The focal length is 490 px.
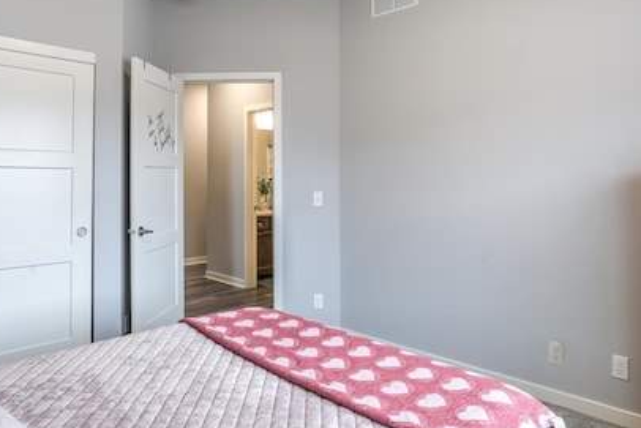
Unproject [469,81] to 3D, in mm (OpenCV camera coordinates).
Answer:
(925, -829, 2987)

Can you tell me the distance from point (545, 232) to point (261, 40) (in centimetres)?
241

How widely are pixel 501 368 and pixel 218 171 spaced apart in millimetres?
4034

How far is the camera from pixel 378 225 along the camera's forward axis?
3.55m

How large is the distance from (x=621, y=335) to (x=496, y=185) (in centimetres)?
97

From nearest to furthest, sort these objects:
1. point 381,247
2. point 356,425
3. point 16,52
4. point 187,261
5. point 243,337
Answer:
point 356,425, point 243,337, point 16,52, point 381,247, point 187,261

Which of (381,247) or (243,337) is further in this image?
(381,247)

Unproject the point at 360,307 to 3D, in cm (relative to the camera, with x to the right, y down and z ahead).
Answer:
(30, 69, 373)

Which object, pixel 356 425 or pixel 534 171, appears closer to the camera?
pixel 356 425

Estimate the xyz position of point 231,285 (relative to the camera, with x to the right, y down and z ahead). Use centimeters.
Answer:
(-105, 82, 576)

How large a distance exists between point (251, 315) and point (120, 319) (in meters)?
1.41

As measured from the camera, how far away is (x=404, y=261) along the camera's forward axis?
3415mm

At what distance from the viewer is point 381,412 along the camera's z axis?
4.22 feet

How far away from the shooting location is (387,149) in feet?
11.3

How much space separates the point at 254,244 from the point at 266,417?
437cm

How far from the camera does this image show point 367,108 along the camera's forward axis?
356 centimetres

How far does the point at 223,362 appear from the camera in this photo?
1676 millimetres

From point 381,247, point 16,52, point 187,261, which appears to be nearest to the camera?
point 16,52

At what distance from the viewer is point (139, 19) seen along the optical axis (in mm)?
3286

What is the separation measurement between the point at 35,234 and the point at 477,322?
2647mm

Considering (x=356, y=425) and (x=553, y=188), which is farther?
(x=553, y=188)

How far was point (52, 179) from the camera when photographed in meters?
2.73

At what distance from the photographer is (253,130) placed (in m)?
5.50
